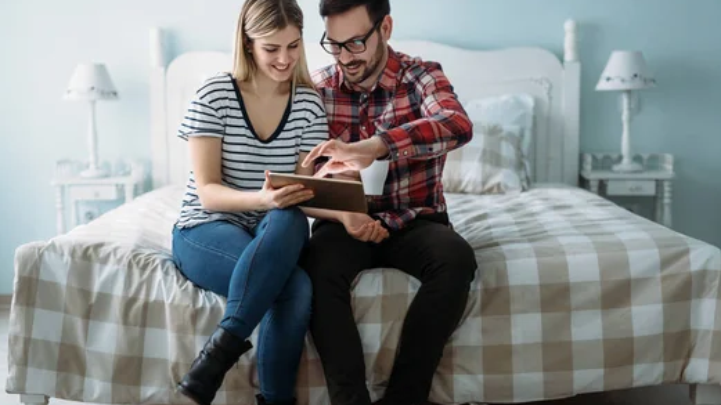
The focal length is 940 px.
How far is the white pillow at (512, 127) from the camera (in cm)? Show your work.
Opposite edges: (524, 93), (524, 189)
Actual size ≈ 39.9 cm
Size in pixels = 189 − 93 = 96 px
Distance from the camera = focal length × actual size ÷ size in pixels = 940 × 39.9 ÷ 96 = 390.7 cm
